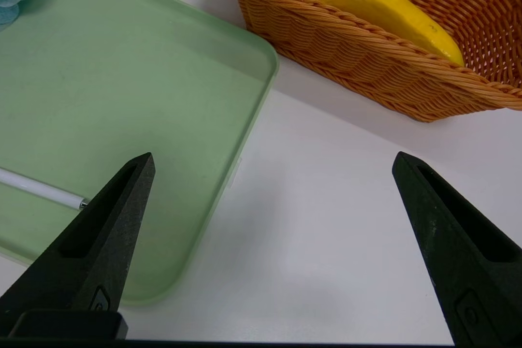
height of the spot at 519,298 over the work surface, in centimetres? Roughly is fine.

about 18 cm

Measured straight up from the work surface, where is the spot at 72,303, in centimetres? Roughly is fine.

about 17 cm

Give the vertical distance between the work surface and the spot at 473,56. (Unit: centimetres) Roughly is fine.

about 4 cm

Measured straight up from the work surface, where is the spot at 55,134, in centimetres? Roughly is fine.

about 0 cm

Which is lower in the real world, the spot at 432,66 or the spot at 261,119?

the spot at 261,119

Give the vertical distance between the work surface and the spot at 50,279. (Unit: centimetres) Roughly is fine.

about 16 cm

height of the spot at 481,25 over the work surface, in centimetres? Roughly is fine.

about 5 cm

